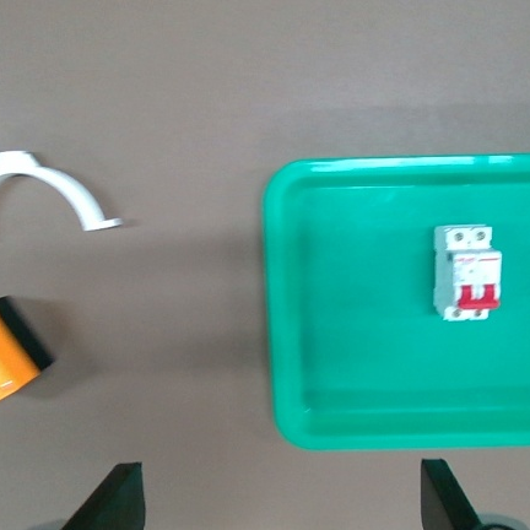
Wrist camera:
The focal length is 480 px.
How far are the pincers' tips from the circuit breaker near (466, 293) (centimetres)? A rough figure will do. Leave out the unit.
25

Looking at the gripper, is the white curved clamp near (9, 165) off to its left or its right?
left

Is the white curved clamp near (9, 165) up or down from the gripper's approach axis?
up

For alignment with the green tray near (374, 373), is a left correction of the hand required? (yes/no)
No.

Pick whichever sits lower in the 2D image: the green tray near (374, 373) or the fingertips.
The fingertips.

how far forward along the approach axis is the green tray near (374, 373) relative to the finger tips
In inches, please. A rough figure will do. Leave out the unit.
11

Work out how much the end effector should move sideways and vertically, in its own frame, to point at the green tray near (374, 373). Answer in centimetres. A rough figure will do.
7 right, 5 down

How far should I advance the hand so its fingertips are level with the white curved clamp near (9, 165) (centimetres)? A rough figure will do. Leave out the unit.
25

